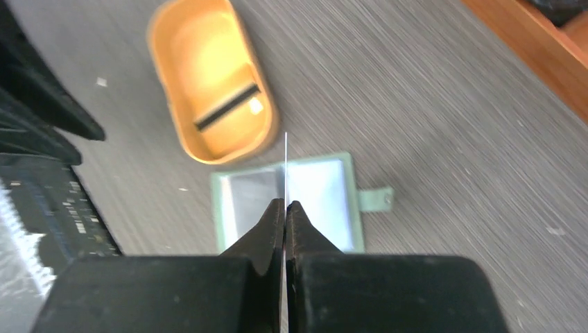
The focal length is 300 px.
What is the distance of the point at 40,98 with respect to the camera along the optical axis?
0.218 metres

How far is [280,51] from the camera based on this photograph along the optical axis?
1.109 feet

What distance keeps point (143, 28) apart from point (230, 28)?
0.419ft

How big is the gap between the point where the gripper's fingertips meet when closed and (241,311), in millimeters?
112

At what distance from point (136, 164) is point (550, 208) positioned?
17.52 inches

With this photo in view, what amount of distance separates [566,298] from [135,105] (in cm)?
49.7

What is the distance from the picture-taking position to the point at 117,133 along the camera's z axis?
0.385 m

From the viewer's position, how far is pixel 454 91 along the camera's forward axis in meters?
0.292

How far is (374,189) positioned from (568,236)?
0.562 ft

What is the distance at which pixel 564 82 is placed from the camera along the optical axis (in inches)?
10.10

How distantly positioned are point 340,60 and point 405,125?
0.323ft

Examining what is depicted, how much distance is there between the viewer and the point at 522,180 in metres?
0.275

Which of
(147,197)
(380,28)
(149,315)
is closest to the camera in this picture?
(149,315)

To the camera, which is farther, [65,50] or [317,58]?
[65,50]

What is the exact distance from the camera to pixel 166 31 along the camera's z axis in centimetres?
34.7

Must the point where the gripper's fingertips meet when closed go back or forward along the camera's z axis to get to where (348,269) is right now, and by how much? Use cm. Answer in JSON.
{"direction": "back", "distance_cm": 11.6}

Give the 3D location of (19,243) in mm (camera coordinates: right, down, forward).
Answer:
(-372, 101, 408)

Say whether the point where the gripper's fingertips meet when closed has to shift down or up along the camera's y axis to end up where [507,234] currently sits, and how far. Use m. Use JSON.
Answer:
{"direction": "down", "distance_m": 0.041}

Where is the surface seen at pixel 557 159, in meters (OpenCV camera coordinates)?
(0.242, -0.009, 0.269)

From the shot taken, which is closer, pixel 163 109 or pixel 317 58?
pixel 317 58

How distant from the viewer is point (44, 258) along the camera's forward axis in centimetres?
39.6

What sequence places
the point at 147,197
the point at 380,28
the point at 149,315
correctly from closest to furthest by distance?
the point at 149,315, the point at 380,28, the point at 147,197

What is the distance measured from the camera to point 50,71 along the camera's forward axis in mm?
216

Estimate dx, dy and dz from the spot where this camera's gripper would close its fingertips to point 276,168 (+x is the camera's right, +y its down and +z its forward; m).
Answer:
(-0.012, -0.019, 0.167)

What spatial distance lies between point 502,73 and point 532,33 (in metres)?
0.040

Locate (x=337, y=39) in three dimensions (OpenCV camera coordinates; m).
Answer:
(0.051, -0.141, 0.323)

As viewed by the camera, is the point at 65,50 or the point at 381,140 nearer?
the point at 381,140
